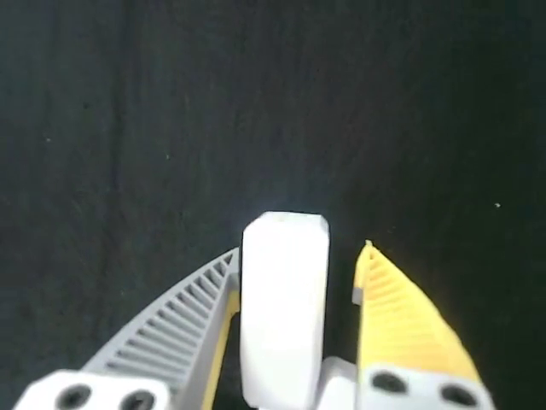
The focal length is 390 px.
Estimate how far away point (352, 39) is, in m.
0.136
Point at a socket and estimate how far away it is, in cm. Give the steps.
Pixel: (283, 316)
Opposite edges: (241, 310), (324, 311)
Size in the image = sqrt((324 - 241)**2 + (311 - 310)**2) = 83 px
True size ~ 2.2 cm
Depth = focal length * true size / size in the image = 390 * 2.2 / 83 = 10.3 cm
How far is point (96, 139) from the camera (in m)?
0.136
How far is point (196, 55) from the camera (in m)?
0.137
